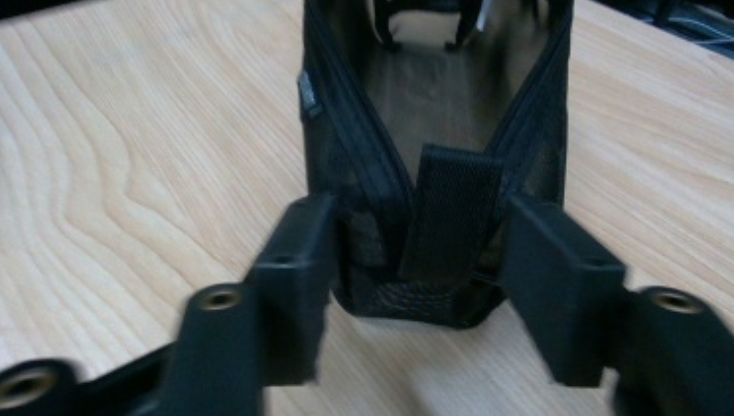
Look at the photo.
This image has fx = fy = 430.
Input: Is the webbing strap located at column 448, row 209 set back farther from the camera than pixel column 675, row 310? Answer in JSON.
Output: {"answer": true}
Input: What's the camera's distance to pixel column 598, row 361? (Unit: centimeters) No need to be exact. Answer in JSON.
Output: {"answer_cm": 7}
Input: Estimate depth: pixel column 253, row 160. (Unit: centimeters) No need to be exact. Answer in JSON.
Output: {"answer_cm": 21}
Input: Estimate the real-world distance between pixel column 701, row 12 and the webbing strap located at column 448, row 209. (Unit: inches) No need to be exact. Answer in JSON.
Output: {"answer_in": 79}
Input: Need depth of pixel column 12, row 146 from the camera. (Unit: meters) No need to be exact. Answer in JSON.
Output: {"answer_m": 0.21}
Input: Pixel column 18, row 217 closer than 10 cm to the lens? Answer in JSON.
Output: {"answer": false}
